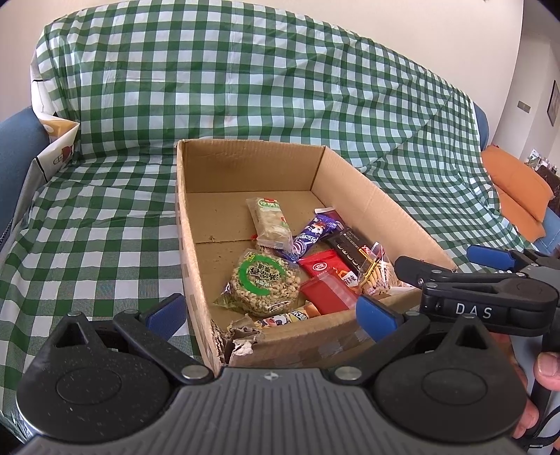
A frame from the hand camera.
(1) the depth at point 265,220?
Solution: 362 millimetres.
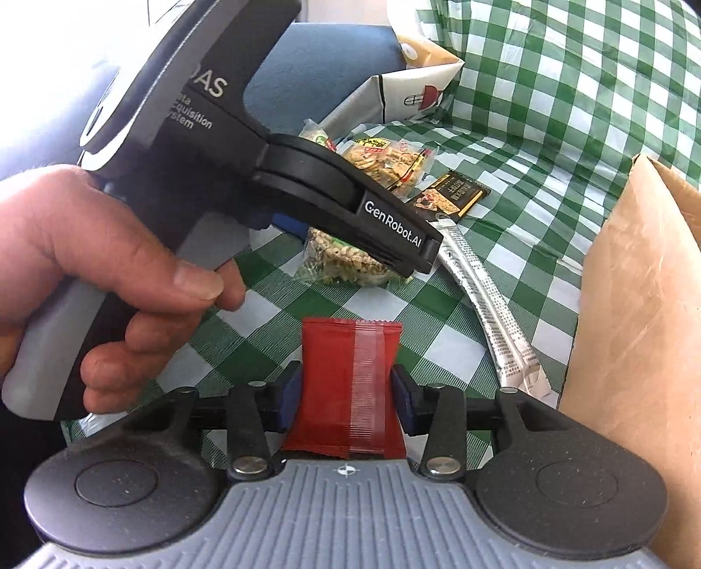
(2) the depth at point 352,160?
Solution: 289 millimetres.
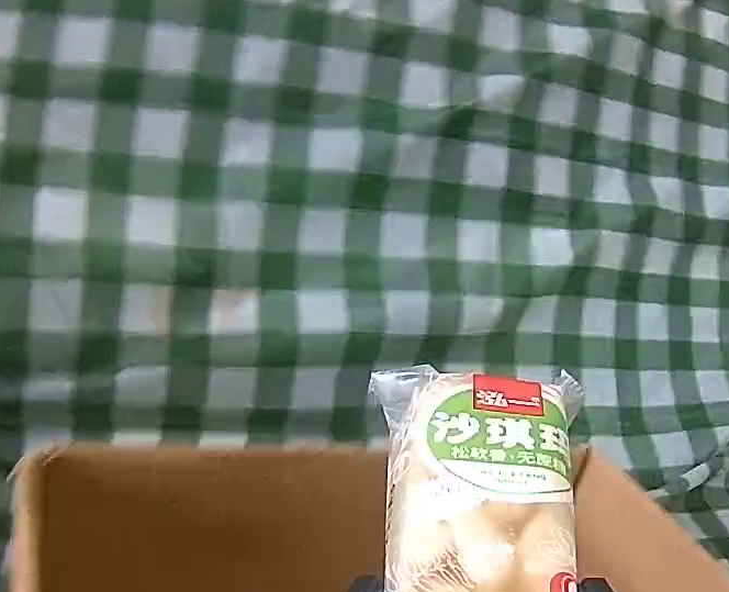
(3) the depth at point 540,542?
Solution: 144 millimetres.
